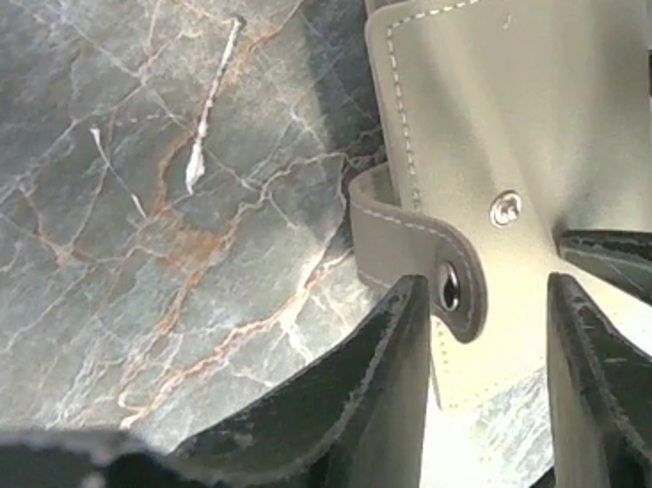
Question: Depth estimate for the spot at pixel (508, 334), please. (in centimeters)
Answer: Somewhere near 19 cm.

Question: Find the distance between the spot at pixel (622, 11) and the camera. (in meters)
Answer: Looks like 0.17 m.

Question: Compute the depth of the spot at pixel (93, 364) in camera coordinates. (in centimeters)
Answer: Estimated at 16 cm.

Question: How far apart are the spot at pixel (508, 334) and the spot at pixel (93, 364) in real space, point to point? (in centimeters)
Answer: ~9 cm

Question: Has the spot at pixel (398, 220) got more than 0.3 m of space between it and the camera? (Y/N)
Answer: N

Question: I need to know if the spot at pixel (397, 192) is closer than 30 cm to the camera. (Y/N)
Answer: Y

